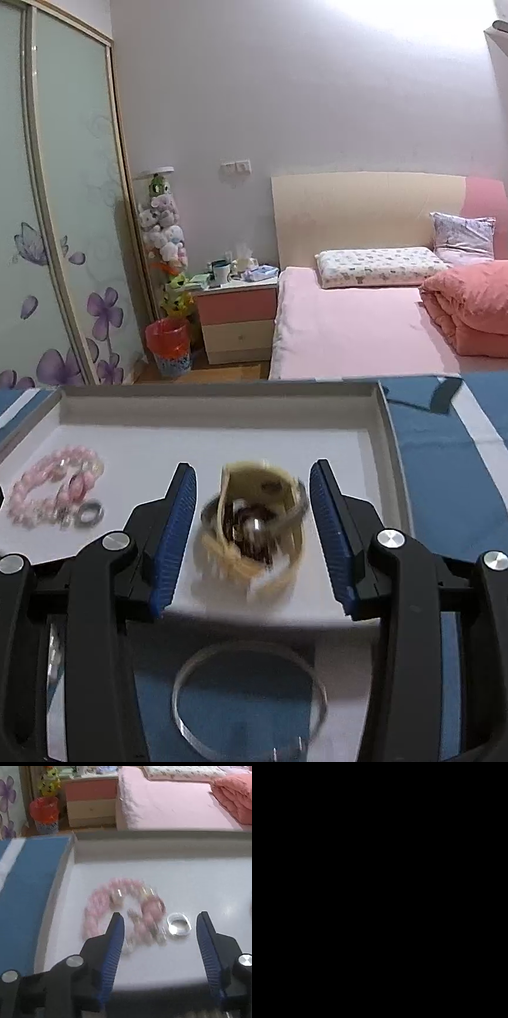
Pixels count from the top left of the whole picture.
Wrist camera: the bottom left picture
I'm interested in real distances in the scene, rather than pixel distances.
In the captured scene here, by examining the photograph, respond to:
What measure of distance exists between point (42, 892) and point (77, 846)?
0.08 meters

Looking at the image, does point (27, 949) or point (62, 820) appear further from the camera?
point (62, 820)

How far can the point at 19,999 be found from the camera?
0.214 feet

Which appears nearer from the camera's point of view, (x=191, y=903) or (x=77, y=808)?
(x=191, y=903)

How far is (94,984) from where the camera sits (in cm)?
7.8

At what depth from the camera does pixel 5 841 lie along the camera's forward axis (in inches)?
13.32

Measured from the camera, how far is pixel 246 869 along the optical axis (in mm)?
269

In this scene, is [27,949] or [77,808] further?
[77,808]

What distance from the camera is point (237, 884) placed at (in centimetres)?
24.8

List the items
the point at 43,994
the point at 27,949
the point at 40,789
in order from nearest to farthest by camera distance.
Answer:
the point at 43,994 → the point at 27,949 → the point at 40,789

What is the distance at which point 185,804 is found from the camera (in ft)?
3.96

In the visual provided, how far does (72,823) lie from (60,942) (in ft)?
6.07

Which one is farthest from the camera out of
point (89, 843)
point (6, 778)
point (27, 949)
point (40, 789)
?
point (40, 789)

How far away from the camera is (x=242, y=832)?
286mm

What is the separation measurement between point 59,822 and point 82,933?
1.94m

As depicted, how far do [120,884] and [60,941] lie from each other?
0.09m

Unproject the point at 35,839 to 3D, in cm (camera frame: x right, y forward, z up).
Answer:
(-14.8, 33.7, 7.9)

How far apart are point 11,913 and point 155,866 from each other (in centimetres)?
18.1

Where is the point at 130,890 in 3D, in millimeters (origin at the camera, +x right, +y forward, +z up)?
(4, 237, 2)

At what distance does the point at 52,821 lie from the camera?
1.74m

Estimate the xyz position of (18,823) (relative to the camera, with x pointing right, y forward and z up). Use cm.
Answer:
(-93.9, 170.1, 54.8)

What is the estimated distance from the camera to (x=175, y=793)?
1.33m

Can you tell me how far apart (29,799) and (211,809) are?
65.41 inches
